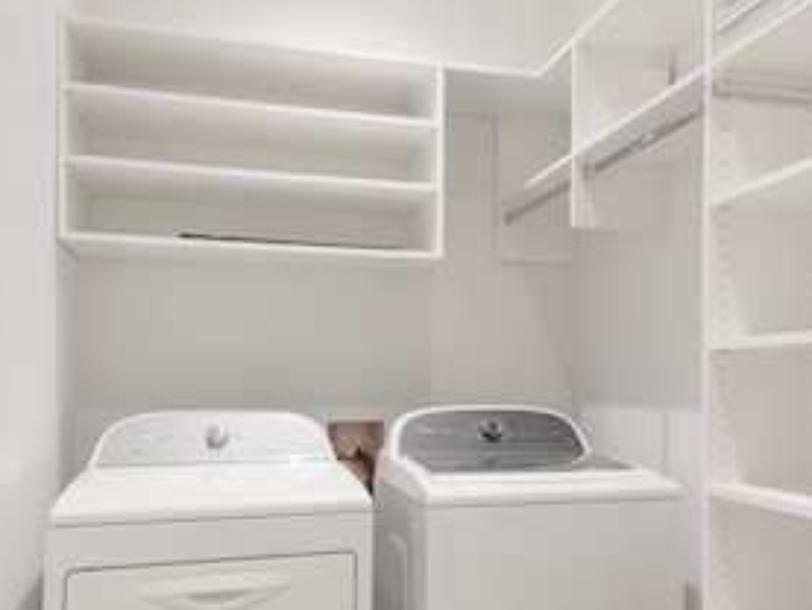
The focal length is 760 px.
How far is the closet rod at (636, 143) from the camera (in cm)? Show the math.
Edge pixels: (583, 175), (701, 110)
Real size ~ 34.5 cm
Apparent size = sqrt((701 - 583)**2 + (175 - 110)**2) = 135 px
Depth = focal length * real size / apparent size = 760 * 34.5 / 135 = 194.2 cm
